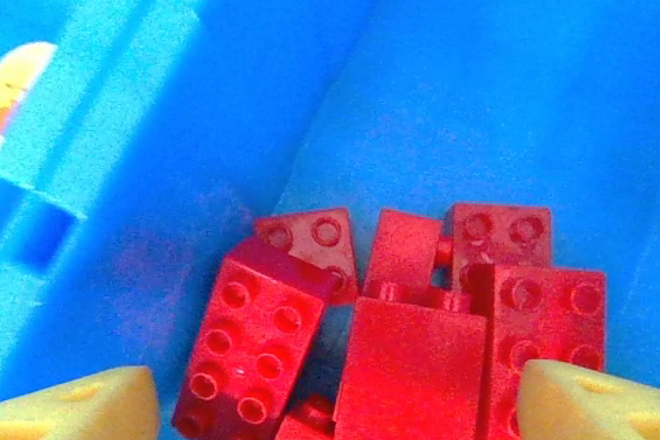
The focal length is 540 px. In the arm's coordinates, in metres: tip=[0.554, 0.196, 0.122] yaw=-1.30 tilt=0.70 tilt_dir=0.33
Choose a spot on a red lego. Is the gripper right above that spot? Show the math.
Red lego: pixel (268, 302)
Where the gripper would land: (345, 374)
Offset right in the image ≈ -0.022 m
Offset up in the image ≈ 0.018 m
Image right, in the arm's axes = (cos(yaw), sin(yaw)) = (cos(-1.30), sin(-1.30)) = (0.267, -0.964)
Image up, in the arm's axes = (-sin(yaw), cos(yaw)) = (0.964, 0.267)
Move = offset right · image right + offset up · image up = -0.022 · (0.267, -0.964) + 0.018 · (0.964, 0.267) = (0.011, 0.026) m
New position = tip + move = (0.554, 0.196) + (0.011, 0.026) = (0.565, 0.222) m
Distance to move = √(0.011² + 0.026²) = 0.028 m
Lined up (within 0.02 m)? 0.028 ≥ 0.02, so no
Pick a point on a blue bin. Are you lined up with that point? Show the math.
Blue bin: pixel (417, 36)
Where the gripper would land: (345, 374)
Offset right in the image ≈ 0.029 m
Offset up in the image ≈ 0.121 m
Image right, in the arm's axes = (cos(yaw), sin(yaw)) = (cos(-1.30), sin(-1.30)) = (0.267, -0.964)
Image up, in the arm's axes = (-sin(yaw), cos(yaw)) = (0.964, 0.267)
Move = offset right · image right + offset up · image up = 0.029 · (0.267, -0.964) + 0.121 · (0.964, 0.267) = (0.124, 0.004) m
New position = tip + move = (0.554, 0.196) + (0.124, 0.004) = (0.678, 0.200) m
Distance to move = √(0.124² + 0.004²) = 0.124 m
Lined up (within 0.02 m)? 0.124 ≥ 0.02, so no
